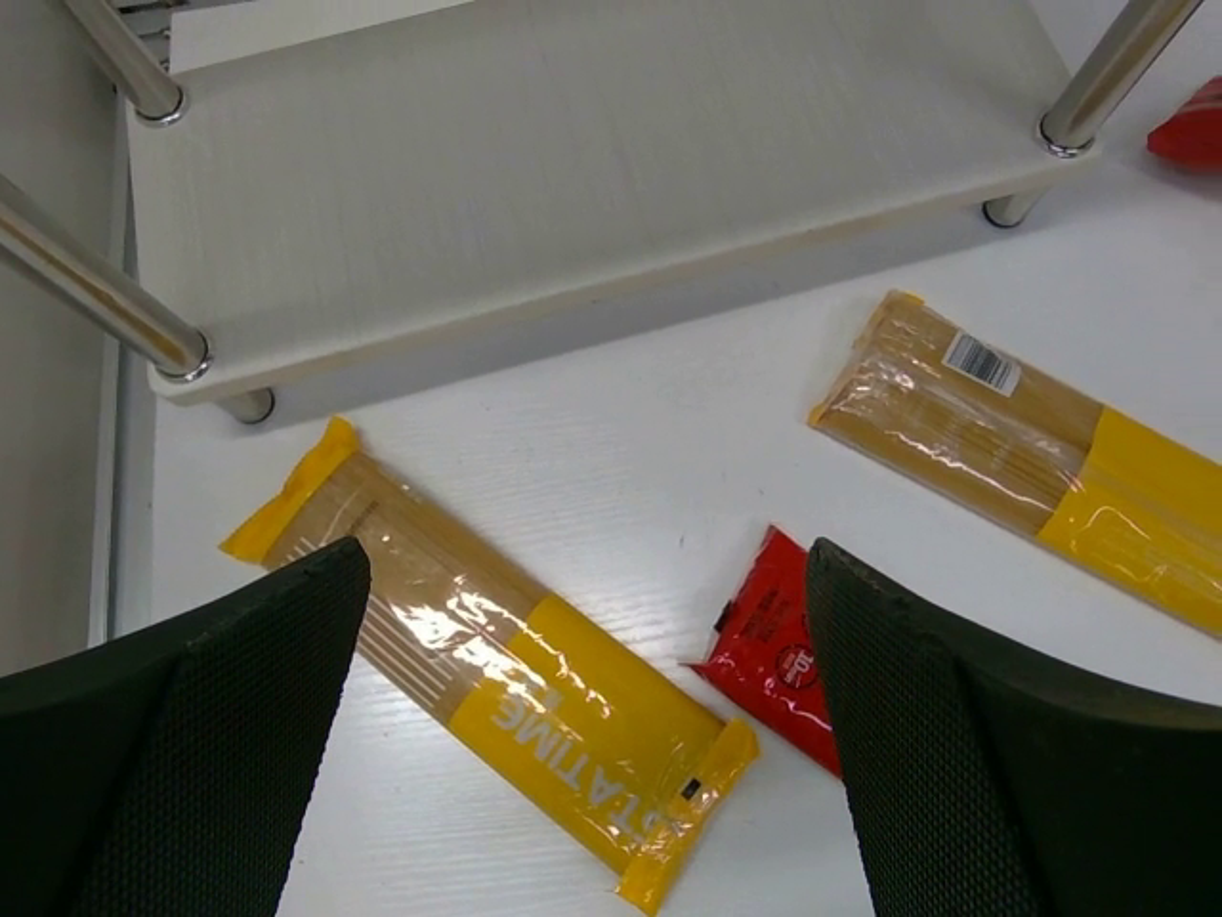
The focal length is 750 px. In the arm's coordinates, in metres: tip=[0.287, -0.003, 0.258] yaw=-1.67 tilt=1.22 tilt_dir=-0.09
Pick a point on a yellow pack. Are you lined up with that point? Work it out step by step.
Yellow pack: at (631, 765)
Where the gripper would land if lowered straight down: (615, 655)
Error right in the picture: about 0.008 m
Error up in the picture: about -0.049 m
Picture right, in the arm's axes = (cos(yaw), sin(yaw)) = (cos(-1.67), sin(-1.67)) = (-0.099, -0.995)
Picture up, in the arm's axes = (-sin(yaw), cos(yaw)) = (0.995, -0.099)
Move = error right * picture right + error up * picture up = 0.008 * (-0.099, -0.995) + (-0.049) * (0.995, -0.099) = (-0.050, -0.003) m
New position = tip + move = (0.287, -0.003) + (-0.050, -0.003) = (0.237, -0.006) m
Distance to move = sqrt((-0.050)^2 + (-0.003)^2) = 0.050 m
Lined up (within 0.02 m)? 0.050 >= 0.02, so no
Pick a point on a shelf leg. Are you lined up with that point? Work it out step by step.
Shelf leg: at (1100, 81)
Where the gripper would land if lowered straight down: (615, 655)
Error right in the picture: about 0.224 m
Error up in the picture: about 0.247 m
Picture right, in the arm's axes = (cos(yaw), sin(yaw)) = (cos(-1.67), sin(-1.67)) = (-0.099, -0.995)
Picture up, in the arm's axes = (-sin(yaw), cos(yaw)) = (0.995, -0.099)
Move = error right * picture right + error up * picture up = 0.224 * (-0.099, -0.995) + 0.247 * (0.995, -0.099) = (0.224, -0.247) m
New position = tip + move = (0.287, -0.003) + (0.224, -0.247) = (0.511, -0.250) m
Distance to move = sqrt(0.224^2 + (-0.247)^2) = 0.333 m
Lined up (within 0.02 m)? 0.333 >= 0.02, so no
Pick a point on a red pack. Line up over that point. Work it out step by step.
Red pack: at (760, 660)
Where the gripper would land if lowered straight down: (615, 655)
Error right in the picture: about 0.070 m
Error up in the picture: about -0.002 m
Picture right, in the arm's axes = (cos(yaw), sin(yaw)) = (cos(-1.67), sin(-1.67)) = (-0.099, -0.995)
Picture up, in the arm's axes = (-sin(yaw), cos(yaw)) = (0.995, -0.099)
Move = error right * picture right + error up * picture up = 0.070 * (-0.099, -0.995) + (-0.002) * (0.995, -0.099) = (-0.009, -0.069) m
New position = tip + move = (0.287, -0.003) + (-0.009, -0.069) = (0.278, -0.072) m
Distance to move = sqrt((-0.009)^2 + (-0.069)^2) = 0.070 m
Already lined up (within 0.02 m)? 0.070 >= 0.02, so no
